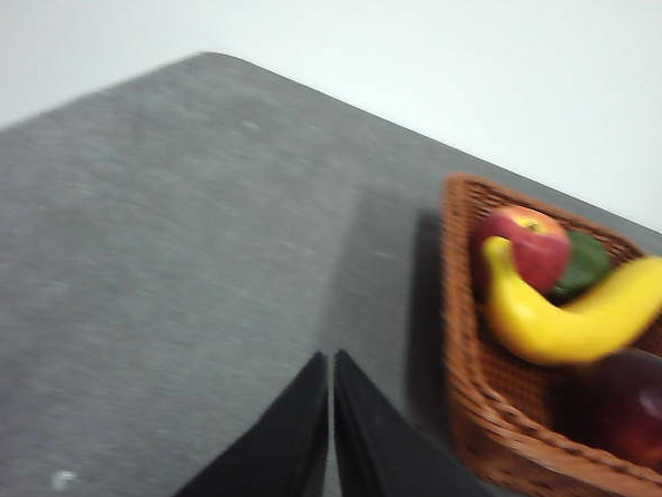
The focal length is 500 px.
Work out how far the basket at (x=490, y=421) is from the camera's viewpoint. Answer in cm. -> 21.5
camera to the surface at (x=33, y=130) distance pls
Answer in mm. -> 380
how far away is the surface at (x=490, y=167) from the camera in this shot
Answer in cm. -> 70.7
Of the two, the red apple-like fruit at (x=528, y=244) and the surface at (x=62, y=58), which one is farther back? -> surface at (x=62, y=58)
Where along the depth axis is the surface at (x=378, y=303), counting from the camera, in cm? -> 35.6
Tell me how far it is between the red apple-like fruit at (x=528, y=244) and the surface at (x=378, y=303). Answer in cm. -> 10.9
